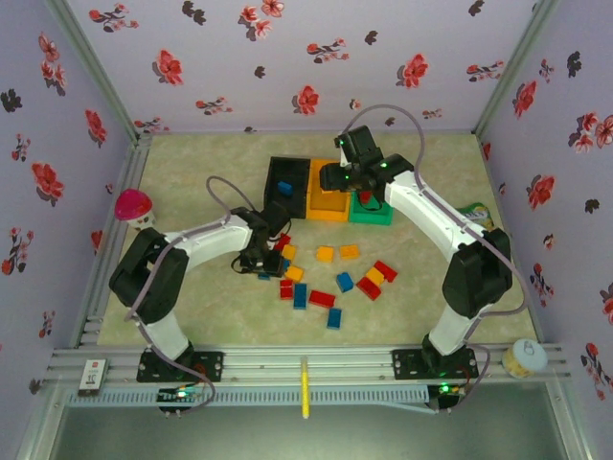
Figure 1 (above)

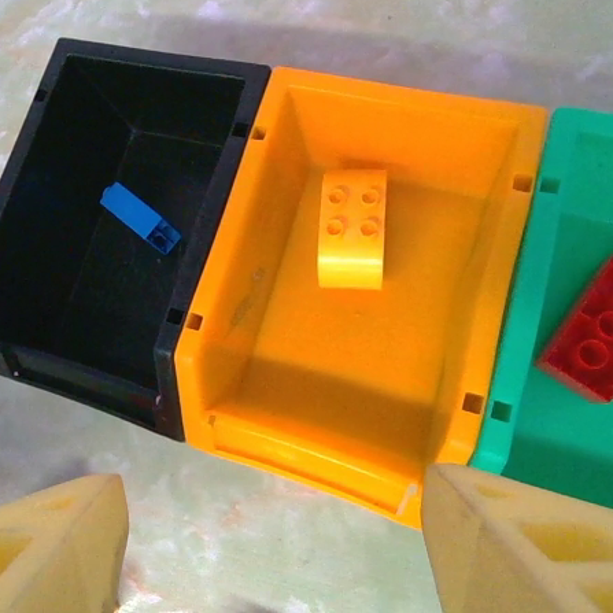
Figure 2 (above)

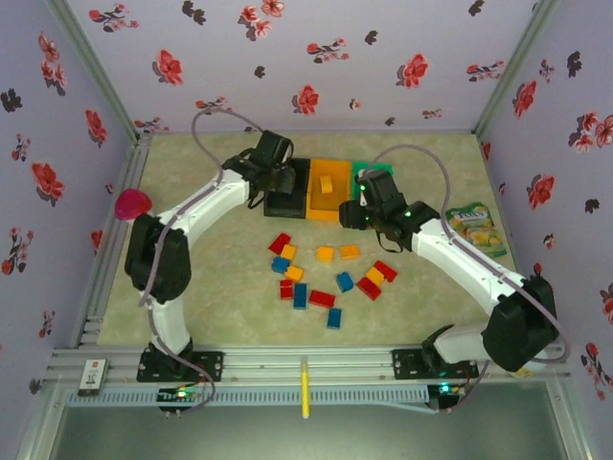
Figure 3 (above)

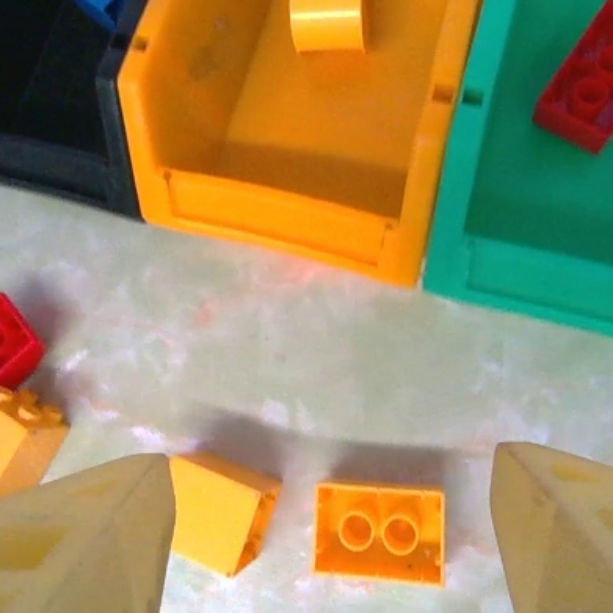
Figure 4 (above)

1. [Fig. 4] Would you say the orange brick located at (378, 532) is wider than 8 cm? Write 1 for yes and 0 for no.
0
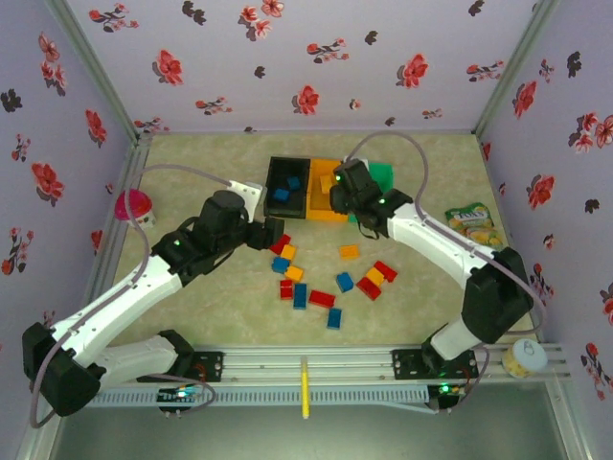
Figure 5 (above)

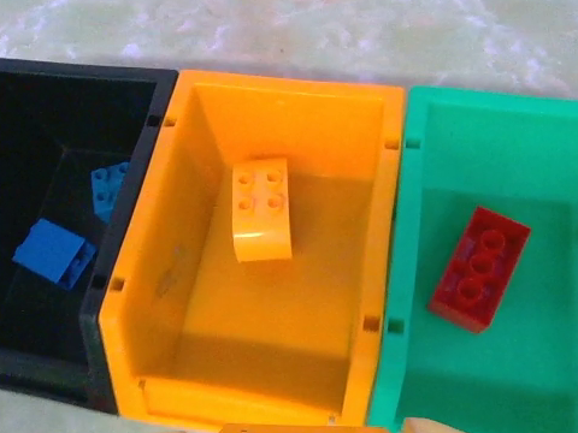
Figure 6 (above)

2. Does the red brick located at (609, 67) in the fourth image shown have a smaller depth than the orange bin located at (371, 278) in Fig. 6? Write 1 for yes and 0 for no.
0
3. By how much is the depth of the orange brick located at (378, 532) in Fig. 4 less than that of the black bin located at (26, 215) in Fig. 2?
5.3 cm.
